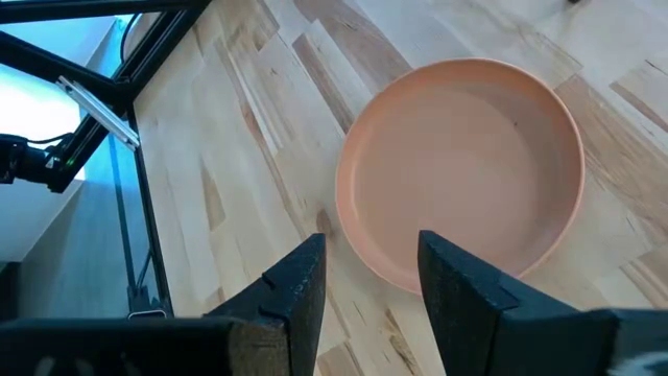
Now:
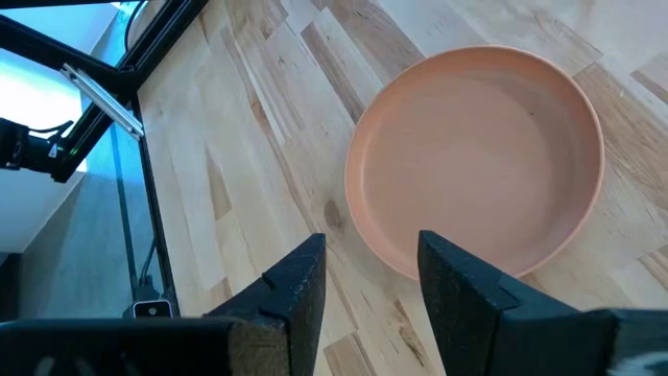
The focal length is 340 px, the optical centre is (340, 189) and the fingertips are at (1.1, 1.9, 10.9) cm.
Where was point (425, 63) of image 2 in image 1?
[413, 74]
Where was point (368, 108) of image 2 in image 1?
[358, 117]
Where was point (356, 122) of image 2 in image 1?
[346, 132]
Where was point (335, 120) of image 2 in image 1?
[326, 130]
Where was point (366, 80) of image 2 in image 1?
[356, 91]
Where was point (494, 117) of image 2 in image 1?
[480, 127]
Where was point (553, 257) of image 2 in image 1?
[539, 265]
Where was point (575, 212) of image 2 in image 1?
[559, 221]
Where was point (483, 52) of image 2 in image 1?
[469, 65]
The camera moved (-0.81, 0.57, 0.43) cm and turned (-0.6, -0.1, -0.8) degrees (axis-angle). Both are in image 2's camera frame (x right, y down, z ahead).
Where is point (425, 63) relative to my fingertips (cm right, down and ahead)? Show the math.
In image 1: (413, 74)
Lens distortion: small
With the camera's turn undone = (413, 74) rotated by (0.6, 0.1, 0.8) degrees = (416, 71)
Parallax in x = 416 − 425 = -9 px, too small to triangulate
Estimated depth ≈ 28.6 cm
Right of the camera = (x − centre x) × depth / focal length = (425 − 340) × 28.6 / 340 = 7.2 cm
Down from the camera = (y − centre y) × depth / focal length = (63 − 189) × 28.6 / 340 = -10.6 cm
From the fingertips = (right, down, depth) − fingertips = (7.2, -10.6, 28.6) − (1.1, 1.9, 10.9) = (6.1, -12.5, 17.7) cm
Between the fingers? no
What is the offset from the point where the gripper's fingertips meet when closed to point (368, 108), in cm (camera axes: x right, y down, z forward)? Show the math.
In image 1: (358, 117)
Lens distortion: small
With the camera's turn undone = (358, 117) rotated by (0.6, 0.1, 0.8) degrees = (360, 114)
Parallax in x = 360 − 368 = -8 px, too small to triangulate
Estimated depth ≈ 30.7 cm
Right of the camera = (x − centre x) × depth / focal length = (368 − 340) × 30.7 / 340 = 2.5 cm
Down from the camera = (y − centre y) × depth / focal length = (108 − 189) × 30.7 / 340 = -7.3 cm
From the fingertips = (right, down, depth) − fingertips = (2.5, -7.3, 30.7) − (1.1, 1.9, 10.9) = (1.4, -9.2, 19.8) cm
Between the fingers? no
